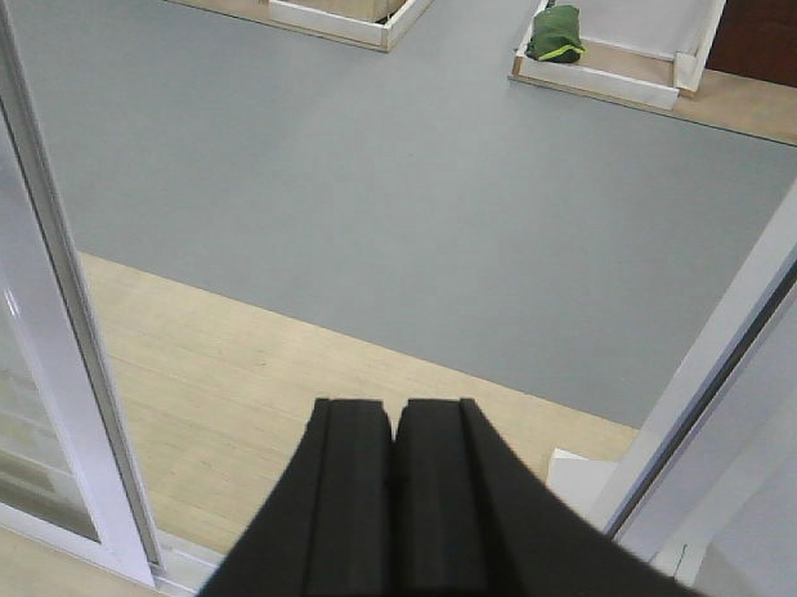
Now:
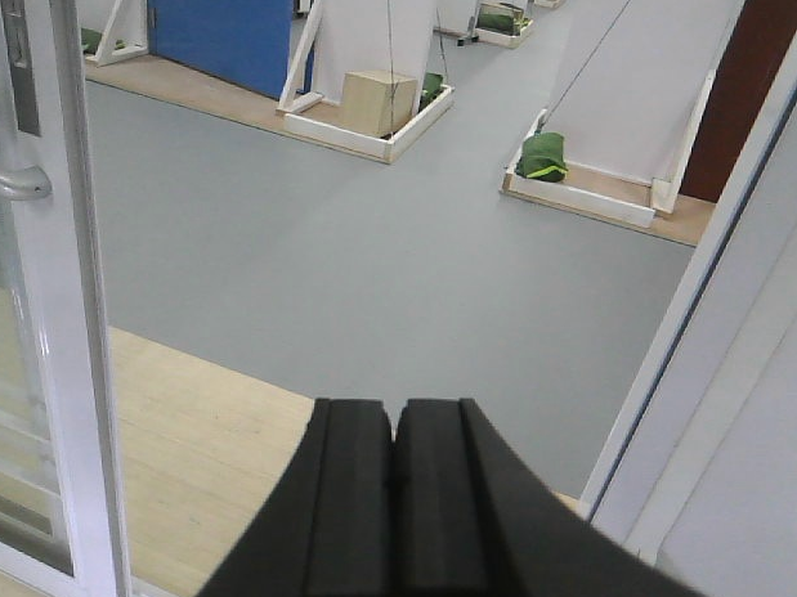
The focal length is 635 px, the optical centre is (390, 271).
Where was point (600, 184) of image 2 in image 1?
[619, 62]
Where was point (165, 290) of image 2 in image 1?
[154, 213]
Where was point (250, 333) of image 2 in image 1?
[248, 257]
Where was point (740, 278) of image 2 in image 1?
out of view
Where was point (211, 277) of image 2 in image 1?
[203, 195]
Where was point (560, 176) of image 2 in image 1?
[576, 57]
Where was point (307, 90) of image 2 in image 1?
out of view
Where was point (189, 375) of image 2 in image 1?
[187, 307]
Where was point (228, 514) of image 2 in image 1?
[239, 454]
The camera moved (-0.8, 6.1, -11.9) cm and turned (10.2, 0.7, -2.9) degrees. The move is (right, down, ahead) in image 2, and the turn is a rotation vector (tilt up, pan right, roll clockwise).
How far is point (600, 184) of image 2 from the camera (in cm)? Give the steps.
In image 1: (619, 62)
Lens distortion: small
Without the rotation = (619, 62) rotated by (-10.2, -0.7, 2.9) degrees = (609, 193)
Shift in x = 609 − 600 = 9 px, too small to triangulate
Estimated depth ≈ 299.0 cm
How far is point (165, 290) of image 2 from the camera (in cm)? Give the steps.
In image 1: (154, 213)
Lens distortion: small
Without the rotation = (154, 213) rotated by (-10.2, -0.7, 2.9) degrees = (146, 314)
Shift in y = 314 − 290 = 24 px
Pixels from centre = 314 − 271 = 43 px
Depth = (focal length × move down − pixels from centre × move ahead) / shift = (635 × 6.1 − 43 × (-11.9)) / 24 = (3873.5 − (-511.7)) / 24 = 4385.2 / 24 = 182.7 cm
